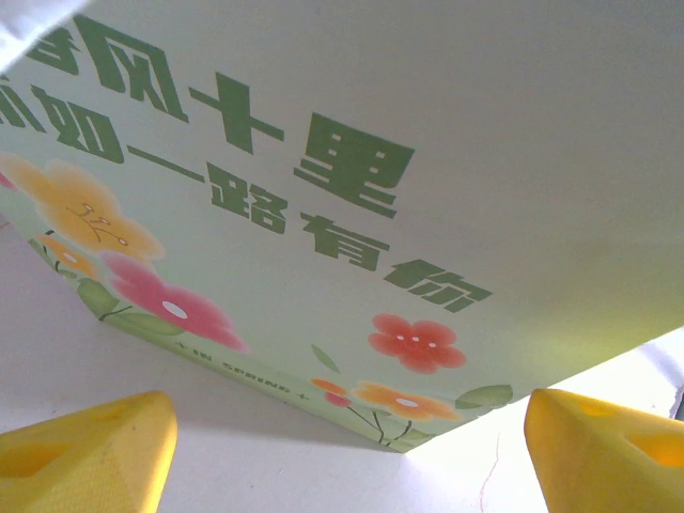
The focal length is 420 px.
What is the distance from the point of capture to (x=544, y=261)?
77 mm

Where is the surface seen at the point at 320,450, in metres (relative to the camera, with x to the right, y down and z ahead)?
(-0.013, 0.112, 0.242)

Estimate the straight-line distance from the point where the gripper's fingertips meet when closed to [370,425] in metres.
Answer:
0.143

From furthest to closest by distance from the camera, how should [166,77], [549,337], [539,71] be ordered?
[549,337] > [166,77] > [539,71]

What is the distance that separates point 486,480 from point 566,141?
0.816 feet

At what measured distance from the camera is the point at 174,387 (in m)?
0.249

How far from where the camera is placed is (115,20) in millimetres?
69

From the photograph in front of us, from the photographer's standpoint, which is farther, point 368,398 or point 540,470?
point 368,398

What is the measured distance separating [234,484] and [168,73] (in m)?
0.221

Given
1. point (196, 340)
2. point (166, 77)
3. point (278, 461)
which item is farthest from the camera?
point (278, 461)

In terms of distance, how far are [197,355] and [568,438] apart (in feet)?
0.680

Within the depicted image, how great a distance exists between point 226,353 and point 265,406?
5.7 centimetres

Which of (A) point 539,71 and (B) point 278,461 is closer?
(A) point 539,71

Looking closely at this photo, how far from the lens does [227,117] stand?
3.05 inches

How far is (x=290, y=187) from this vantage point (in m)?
0.087

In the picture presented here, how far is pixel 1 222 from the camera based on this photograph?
29.1cm

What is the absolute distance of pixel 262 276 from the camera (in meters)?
0.126

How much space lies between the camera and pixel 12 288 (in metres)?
0.267

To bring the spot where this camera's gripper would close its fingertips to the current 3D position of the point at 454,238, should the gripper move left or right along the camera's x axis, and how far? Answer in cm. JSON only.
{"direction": "right", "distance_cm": 2.0}

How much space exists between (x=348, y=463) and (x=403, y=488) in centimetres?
3.4

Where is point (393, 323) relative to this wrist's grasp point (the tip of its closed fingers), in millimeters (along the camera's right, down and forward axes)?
(13, -16, 26)

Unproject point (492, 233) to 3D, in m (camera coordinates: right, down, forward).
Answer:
(0.027, -0.004, 0.076)

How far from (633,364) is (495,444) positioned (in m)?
0.130

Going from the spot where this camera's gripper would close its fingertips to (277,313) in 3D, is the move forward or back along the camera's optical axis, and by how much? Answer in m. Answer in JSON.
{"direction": "forward", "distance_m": 0.052}

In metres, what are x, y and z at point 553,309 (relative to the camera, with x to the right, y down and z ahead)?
(0.044, 0.011, 0.087)

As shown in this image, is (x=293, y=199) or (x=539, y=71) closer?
(x=539, y=71)

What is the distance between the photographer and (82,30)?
73 mm
